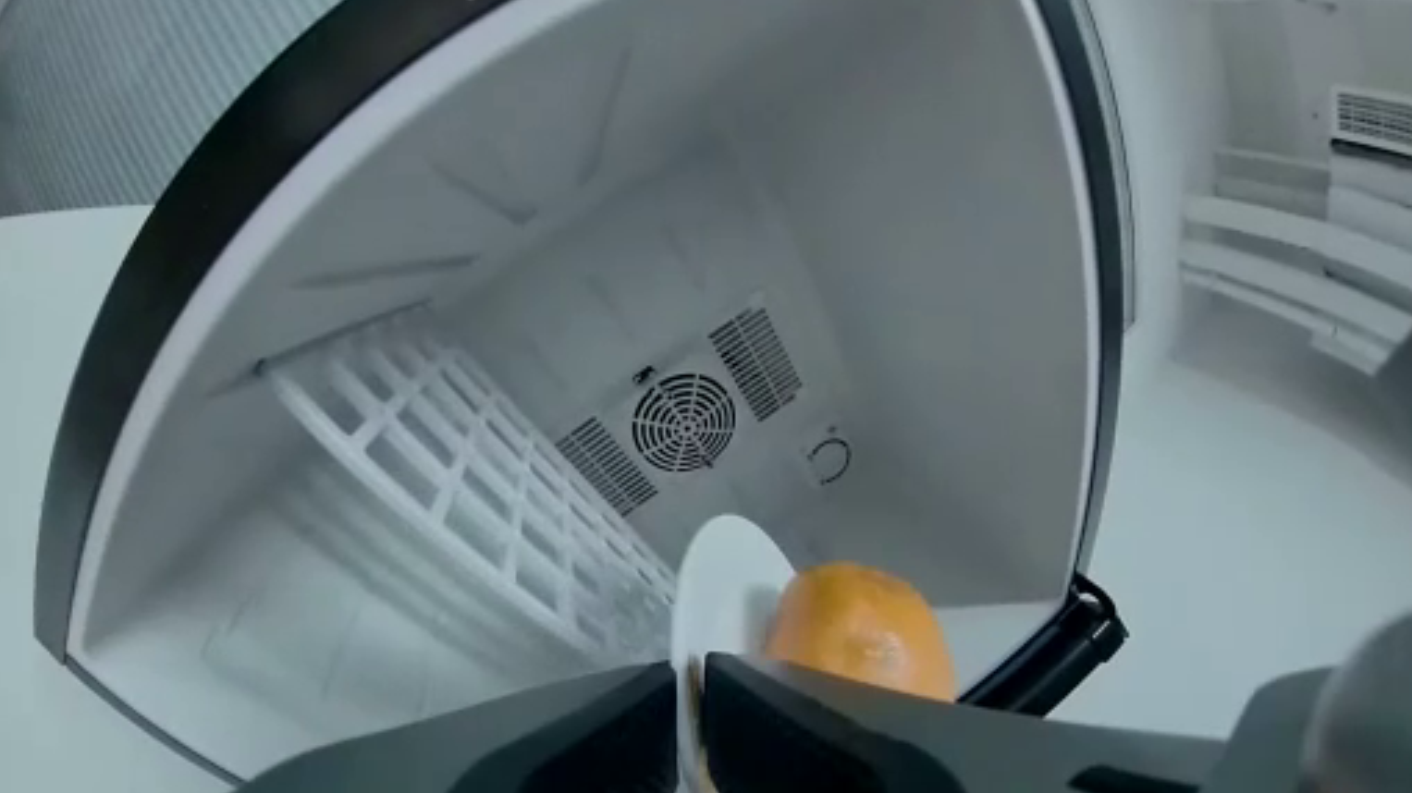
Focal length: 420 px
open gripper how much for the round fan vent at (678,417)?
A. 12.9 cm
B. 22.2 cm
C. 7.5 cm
C.
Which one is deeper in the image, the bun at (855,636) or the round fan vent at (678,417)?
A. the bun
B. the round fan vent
B.
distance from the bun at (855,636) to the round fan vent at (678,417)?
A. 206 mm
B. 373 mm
A.
